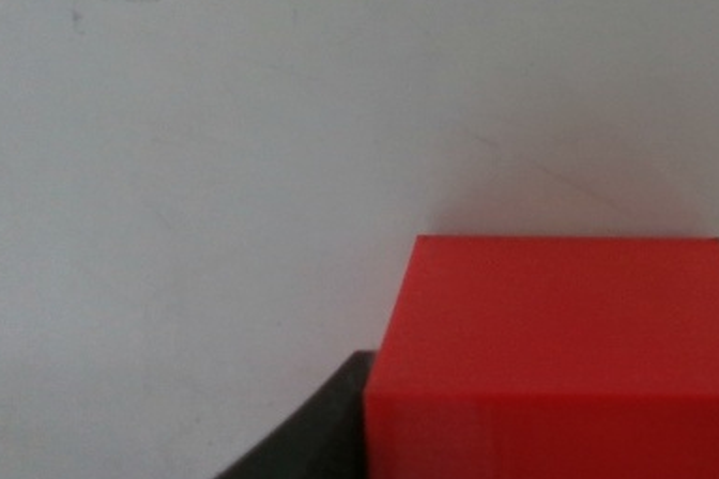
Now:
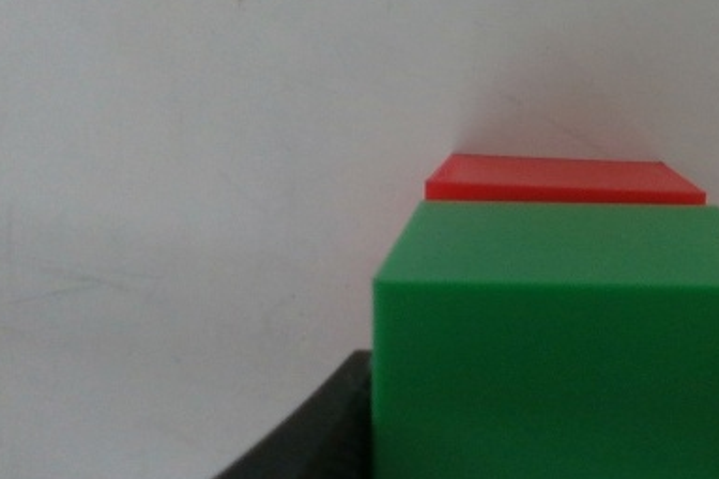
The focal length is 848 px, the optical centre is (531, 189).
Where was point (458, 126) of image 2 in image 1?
[412, 183]
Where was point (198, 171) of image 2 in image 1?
[45, 264]
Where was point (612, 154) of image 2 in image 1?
[632, 208]
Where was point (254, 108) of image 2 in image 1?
[114, 172]
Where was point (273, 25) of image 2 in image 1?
[128, 52]
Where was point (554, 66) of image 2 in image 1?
[545, 92]
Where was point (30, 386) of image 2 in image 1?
out of view
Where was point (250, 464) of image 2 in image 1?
on the gripper
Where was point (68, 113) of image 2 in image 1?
out of view
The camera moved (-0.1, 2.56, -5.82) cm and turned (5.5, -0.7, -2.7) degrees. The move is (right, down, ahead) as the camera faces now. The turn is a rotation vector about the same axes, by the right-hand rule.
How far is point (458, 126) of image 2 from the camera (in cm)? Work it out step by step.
Same point in image 1: (412, 183)
Lens distortion: small
Without the rotation = (412, 183) rotated by (-5.5, 0.7, 2.7) degrees = (421, 259)
Disparity in y = 259 - 126 = 133 px
Pixels from centre = 259 - 189 = 70 px
Depth = (focal length * move down - pixels from centre * move ahead) / disparity = (848 * 2.56 - 70 * (-5.82)) / 133 = (2170.88 - (-407.4)) / 133 = 2578.28 / 133 = 19.4 cm
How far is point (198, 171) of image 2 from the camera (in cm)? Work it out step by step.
Same point in image 1: (45, 264)
Lens distortion: small
Without the rotation = (45, 264) rotated by (-5.5, 0.7, 2.7) degrees = (48, 323)
Disparity in y = 323 - 171 = 152 px
Pixels from centre = 323 - 189 = 134 px
Depth = (focal length * move down - pixels from centre * move ahead) / disparity = (848 * 2.56 - 134 * (-5.82)) / 152 = (2170.88 - (-779.88)) / 152 = 2950.76 / 152 = 19.4 cm
